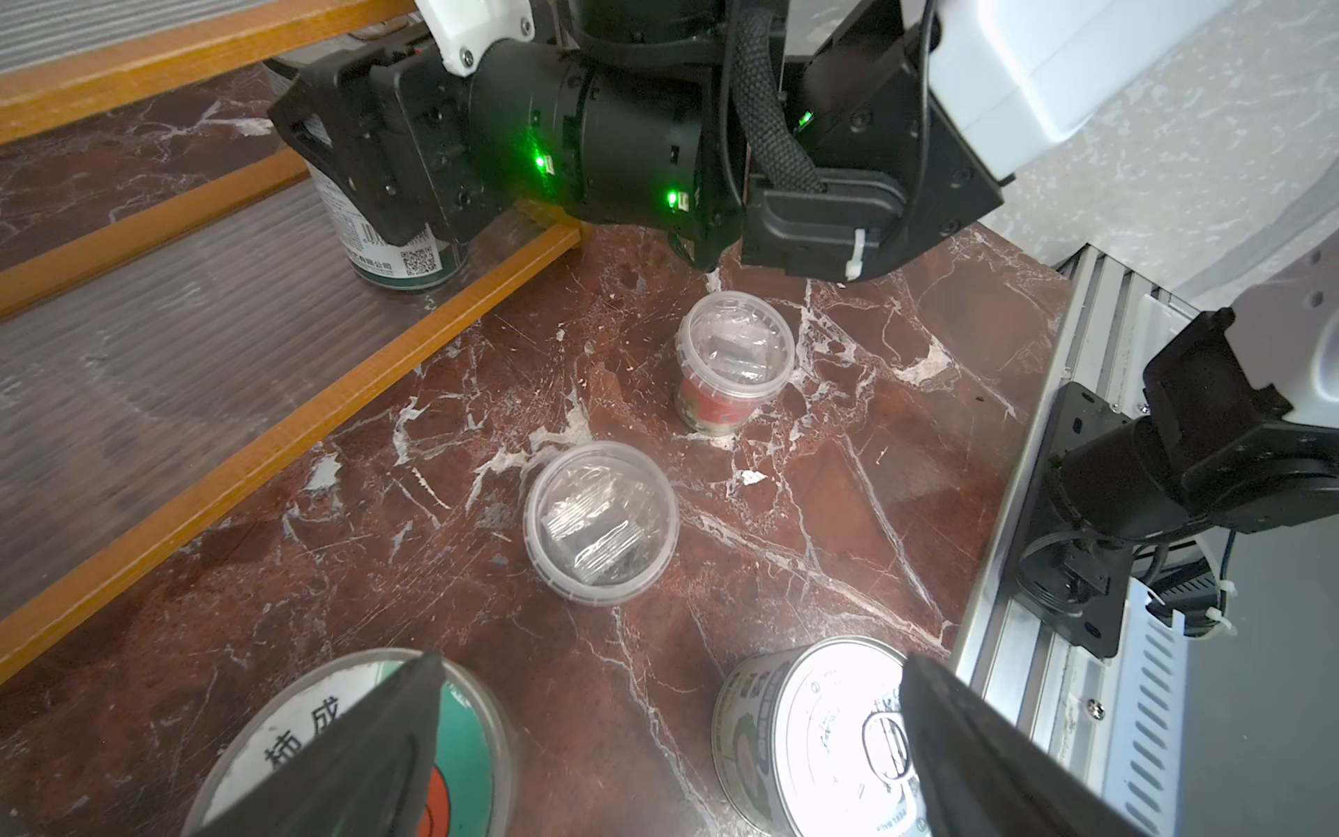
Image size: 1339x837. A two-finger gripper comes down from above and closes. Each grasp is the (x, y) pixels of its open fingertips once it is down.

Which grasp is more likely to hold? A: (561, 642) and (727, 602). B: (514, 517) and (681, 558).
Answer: B

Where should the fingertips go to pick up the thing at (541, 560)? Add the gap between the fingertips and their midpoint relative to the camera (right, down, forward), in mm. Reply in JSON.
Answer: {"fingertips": [[508, 521], [686, 555]], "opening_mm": 90, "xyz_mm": [-34, 58, 236]}

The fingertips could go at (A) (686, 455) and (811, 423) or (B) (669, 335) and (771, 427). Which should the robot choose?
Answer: B

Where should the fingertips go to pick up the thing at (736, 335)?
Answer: [[660, 341], [787, 410]]

